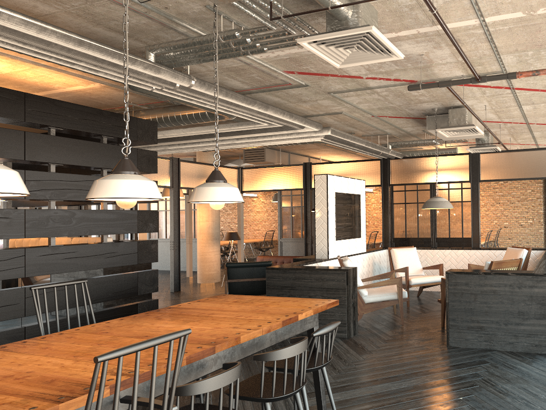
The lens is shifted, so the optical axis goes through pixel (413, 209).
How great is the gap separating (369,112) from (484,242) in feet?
20.8

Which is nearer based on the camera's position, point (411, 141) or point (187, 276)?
point (411, 141)

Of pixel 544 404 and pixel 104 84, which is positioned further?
pixel 104 84

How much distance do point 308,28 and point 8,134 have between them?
328 centimetres

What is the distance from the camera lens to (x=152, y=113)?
239 inches

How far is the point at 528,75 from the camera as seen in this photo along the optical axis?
4.20 meters

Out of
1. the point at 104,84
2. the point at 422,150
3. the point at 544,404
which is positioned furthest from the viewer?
the point at 422,150

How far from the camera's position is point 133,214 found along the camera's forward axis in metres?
5.48

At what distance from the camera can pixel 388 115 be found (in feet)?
23.8

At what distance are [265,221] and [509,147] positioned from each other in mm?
9801

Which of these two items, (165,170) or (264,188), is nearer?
(165,170)

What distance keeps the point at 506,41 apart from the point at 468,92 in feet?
5.61

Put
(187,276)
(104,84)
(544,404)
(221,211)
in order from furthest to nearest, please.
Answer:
(221,211) → (187,276) → (104,84) → (544,404)

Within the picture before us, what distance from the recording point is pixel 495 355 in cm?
455

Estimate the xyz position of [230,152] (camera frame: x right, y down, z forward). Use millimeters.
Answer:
(-4496, -1394, 10851)

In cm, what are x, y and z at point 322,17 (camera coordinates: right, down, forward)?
(-76, -159, 368)

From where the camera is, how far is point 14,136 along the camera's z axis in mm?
4312

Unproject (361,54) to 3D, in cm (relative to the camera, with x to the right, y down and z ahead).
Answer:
(-41, -121, 347)

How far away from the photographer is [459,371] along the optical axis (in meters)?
4.09

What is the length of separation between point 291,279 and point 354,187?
243 cm

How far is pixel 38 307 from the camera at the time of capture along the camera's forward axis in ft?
9.45

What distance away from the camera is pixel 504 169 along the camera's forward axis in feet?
29.1

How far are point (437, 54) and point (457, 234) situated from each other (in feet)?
20.1
